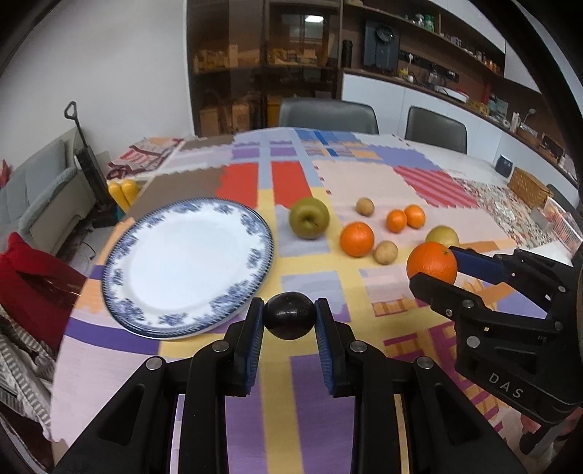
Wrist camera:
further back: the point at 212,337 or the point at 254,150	the point at 254,150
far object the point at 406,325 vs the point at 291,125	the point at 291,125
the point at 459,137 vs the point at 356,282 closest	the point at 356,282
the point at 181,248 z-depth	25.3 cm
